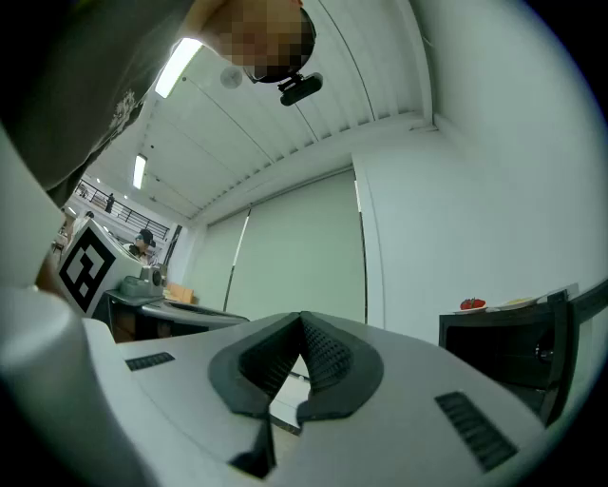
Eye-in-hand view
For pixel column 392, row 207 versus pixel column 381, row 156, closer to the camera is pixel column 392, row 207.
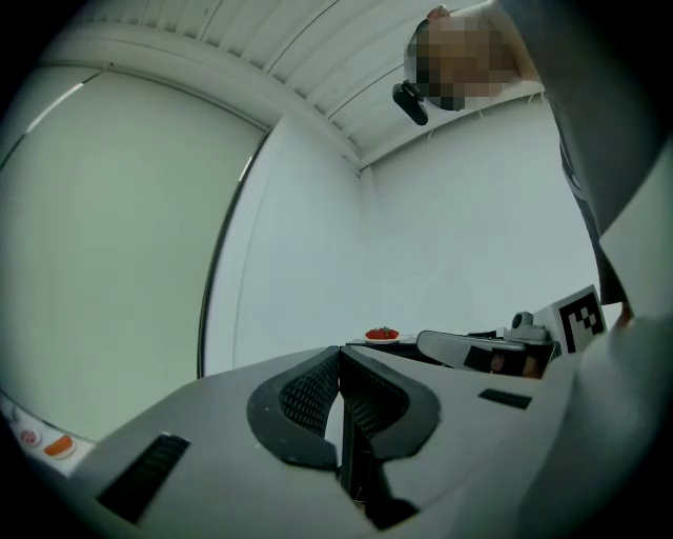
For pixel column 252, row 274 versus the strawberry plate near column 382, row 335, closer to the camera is the strawberry plate near column 382, row 335.
